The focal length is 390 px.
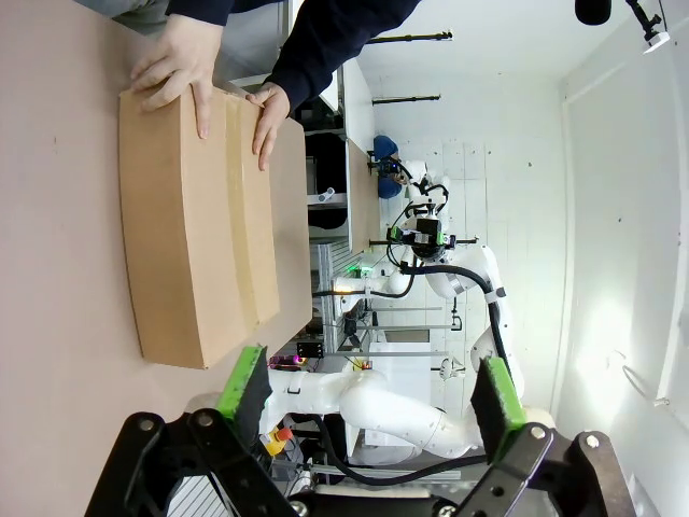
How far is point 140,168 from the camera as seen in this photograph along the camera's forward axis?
1.355ft

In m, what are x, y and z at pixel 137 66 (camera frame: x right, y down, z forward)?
(-0.240, -0.228, 0.367)

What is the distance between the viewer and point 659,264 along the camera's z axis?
1777 mm

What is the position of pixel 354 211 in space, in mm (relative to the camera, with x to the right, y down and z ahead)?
(48, -254, 1890)

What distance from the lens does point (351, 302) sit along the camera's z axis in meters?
1.991

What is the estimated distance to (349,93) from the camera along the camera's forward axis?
1.875m

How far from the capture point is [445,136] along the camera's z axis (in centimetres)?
319.7

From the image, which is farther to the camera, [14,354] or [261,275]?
[261,275]

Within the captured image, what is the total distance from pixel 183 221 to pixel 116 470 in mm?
369

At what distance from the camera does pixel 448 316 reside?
3.158 metres

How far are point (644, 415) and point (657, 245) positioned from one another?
3.452 ft

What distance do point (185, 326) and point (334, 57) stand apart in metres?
0.478

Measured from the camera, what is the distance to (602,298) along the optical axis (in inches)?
99.08

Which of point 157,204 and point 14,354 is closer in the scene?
point 14,354

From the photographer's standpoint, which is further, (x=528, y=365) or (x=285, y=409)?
(x=528, y=365)

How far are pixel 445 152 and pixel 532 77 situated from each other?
1108 mm

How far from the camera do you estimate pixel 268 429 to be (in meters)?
0.982
